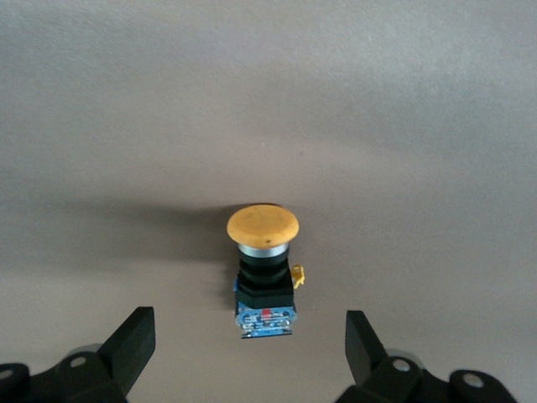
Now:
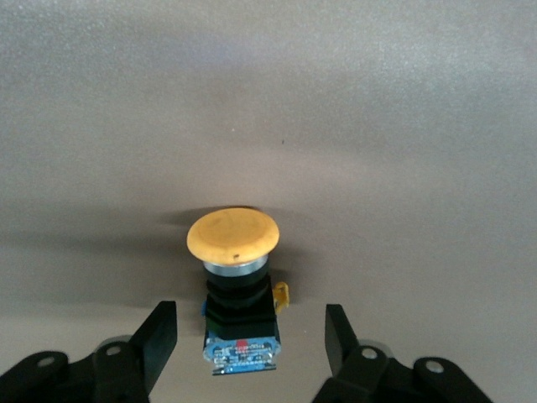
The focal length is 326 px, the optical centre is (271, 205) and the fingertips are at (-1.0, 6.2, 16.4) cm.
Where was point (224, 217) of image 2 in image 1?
[255, 212]
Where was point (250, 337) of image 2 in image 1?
[273, 307]
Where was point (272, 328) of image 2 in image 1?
[290, 300]
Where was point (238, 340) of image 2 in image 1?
[263, 309]
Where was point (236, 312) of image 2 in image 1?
[263, 286]
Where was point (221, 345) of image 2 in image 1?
[250, 313]
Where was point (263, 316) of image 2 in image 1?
[284, 290]
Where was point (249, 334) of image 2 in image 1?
[272, 304]
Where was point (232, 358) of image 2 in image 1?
[257, 324]
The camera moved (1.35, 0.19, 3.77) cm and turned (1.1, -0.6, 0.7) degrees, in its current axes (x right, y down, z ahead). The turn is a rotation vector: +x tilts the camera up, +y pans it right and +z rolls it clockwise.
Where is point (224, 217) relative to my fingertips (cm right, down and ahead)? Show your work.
Same point in image 1: (255, 212)
Lens distortion: small
Without the rotation = (255, 212) rotated by (-1.1, 0.6, -0.7) degrees = (259, 218)
Disparity in x = 259 - 224 = 35 px
Pixels from centre = 259 - 271 = -12 px
Depth = (focal length × move right - pixels from centre × move ahead) / disparity = (326 × 1.35 - (-12) × 3.77) / 35 = (440.1 - (-45.24)) / 35 = 485.34 / 35 = 13.9 cm
Right of the camera = (x - centre x) × depth / focal length = (224 - 271) × 13.9 / 326 = -2.0 cm
Down from the camera = (y - centre y) × depth / focal length = (217 - 205) × 13.9 / 326 = 0.5 cm
From the fingertips = (right, down, depth) - fingertips = (-2.0, 0.5, 13.9) - (-1.0, 6.2, 16.4) = (-1.0, -5.7, -2.5) cm
If I closed now, would that point be between the fingertips? no
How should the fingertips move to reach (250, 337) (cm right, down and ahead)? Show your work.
Same point in image 1: (273, 307)
Lens distortion: small
Without the rotation = (273, 307) rotated by (-1.1, 0.6, -0.7) degrees = (278, 314)
Disparity in x = 278 - 250 = 28 px
Pixels from centre = 278 - 271 = 7 px
Depth = (focal length × move right - pixels from centre × move ahead) / disparity = (326 × 1.35 - 7 × 3.77) / 28 = (440.1 - 26.39) / 28 = 413.71 / 28 = 14.8 cm
Right of the camera = (x - centre x) × depth / focal length = (250 - 271) × 14.8 / 326 = -1.0 cm
Down from the camera = (y - centre y) × depth / focal length = (337 - 205) × 14.8 / 326 = 6.0 cm
From the fingertips = (right, down, depth) - fingertips = (-1.0, 6.0, 14.8) - (-1.0, 6.2, 16.4) = (0.0, -0.2, -1.6) cm
If I closed now, would that point be between the fingertips? yes
